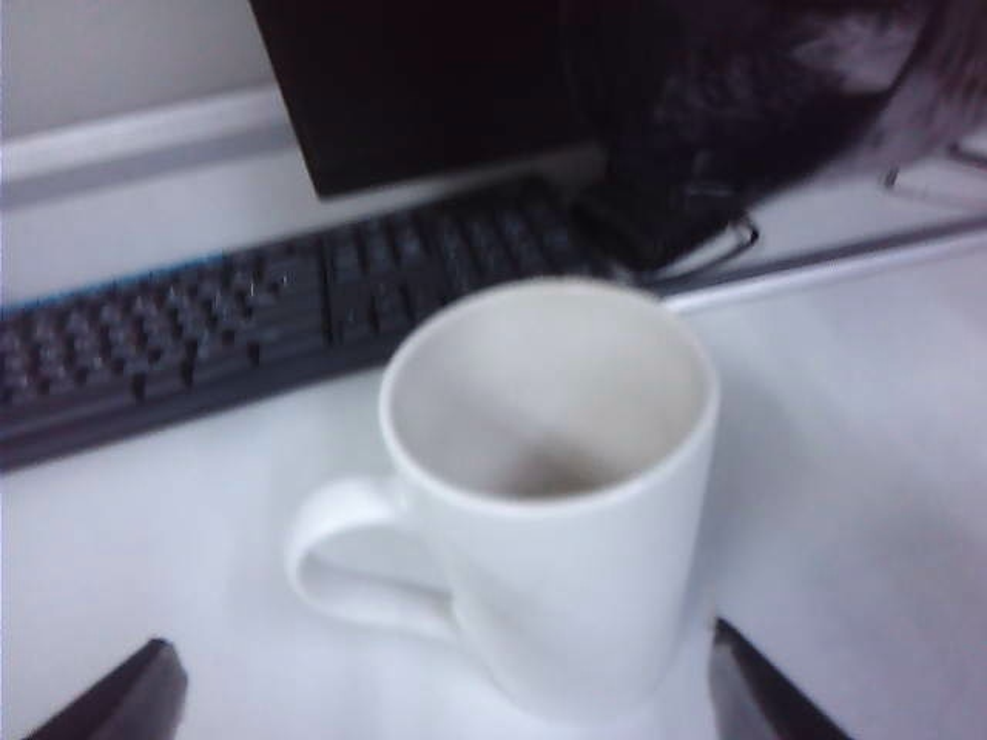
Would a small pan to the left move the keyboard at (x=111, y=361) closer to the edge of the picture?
no

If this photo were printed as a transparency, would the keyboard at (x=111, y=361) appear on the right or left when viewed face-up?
left

